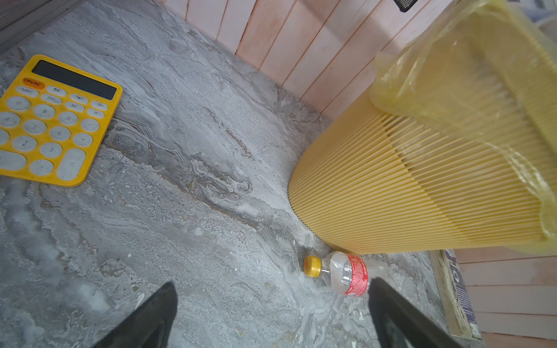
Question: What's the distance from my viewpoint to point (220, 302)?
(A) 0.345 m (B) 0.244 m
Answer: B

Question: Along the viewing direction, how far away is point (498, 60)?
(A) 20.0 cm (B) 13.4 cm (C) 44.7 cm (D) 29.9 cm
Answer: B

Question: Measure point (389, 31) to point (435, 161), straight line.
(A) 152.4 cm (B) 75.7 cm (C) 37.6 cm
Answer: C

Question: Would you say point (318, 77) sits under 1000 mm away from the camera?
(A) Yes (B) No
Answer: A

